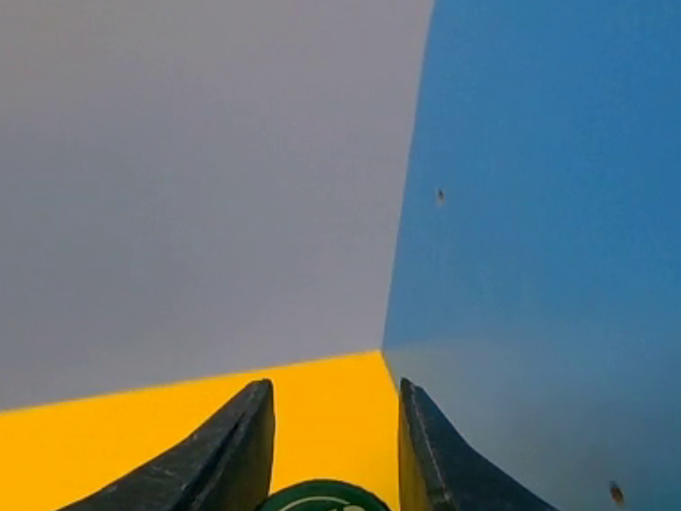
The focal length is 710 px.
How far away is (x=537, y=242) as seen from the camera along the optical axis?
19.9cm

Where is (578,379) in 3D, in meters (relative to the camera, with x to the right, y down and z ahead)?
(0.064, 0.033, 0.185)

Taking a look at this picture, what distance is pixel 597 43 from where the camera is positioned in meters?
0.162

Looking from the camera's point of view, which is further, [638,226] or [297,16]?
[297,16]

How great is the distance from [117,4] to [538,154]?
21.4 centimetres

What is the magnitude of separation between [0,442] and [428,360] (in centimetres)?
19.9

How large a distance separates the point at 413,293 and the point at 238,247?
0.089m

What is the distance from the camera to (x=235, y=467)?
10.2 cm

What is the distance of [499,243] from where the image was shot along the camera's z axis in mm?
222

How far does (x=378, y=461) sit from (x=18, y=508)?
0.159 metres

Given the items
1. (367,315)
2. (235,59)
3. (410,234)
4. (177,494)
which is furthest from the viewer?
(367,315)

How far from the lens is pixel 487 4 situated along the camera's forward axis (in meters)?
0.213

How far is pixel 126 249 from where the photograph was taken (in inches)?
13.21

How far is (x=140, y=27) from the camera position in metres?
0.322

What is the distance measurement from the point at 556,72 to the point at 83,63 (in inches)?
8.77

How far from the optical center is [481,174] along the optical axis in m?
0.230

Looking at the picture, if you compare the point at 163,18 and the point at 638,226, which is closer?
the point at 638,226

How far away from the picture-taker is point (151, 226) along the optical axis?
0.334 m

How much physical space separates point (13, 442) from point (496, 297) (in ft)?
0.765

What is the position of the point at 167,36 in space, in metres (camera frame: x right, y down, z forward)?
(-0.077, -0.097, 0.324)

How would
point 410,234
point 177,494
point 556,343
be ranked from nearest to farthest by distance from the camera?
point 177,494, point 556,343, point 410,234

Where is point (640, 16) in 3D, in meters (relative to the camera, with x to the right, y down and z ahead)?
(0.062, -0.049, 0.147)

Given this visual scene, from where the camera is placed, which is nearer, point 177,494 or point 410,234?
point 177,494
